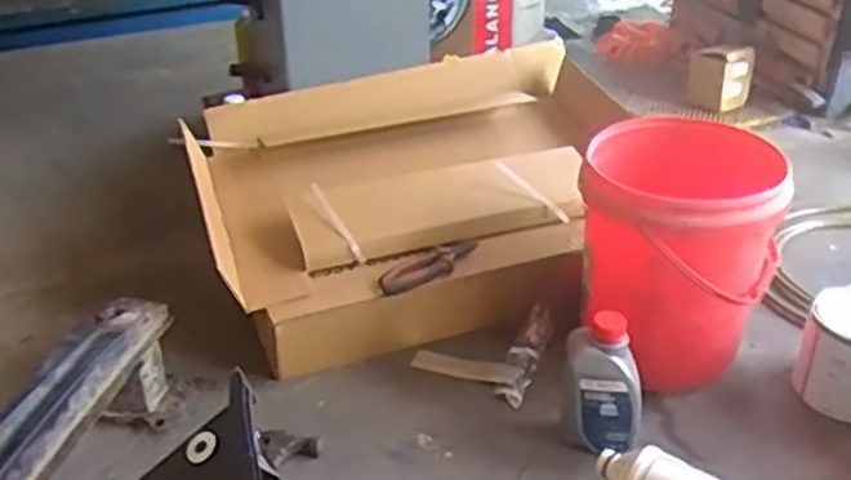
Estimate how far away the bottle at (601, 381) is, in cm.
108.0
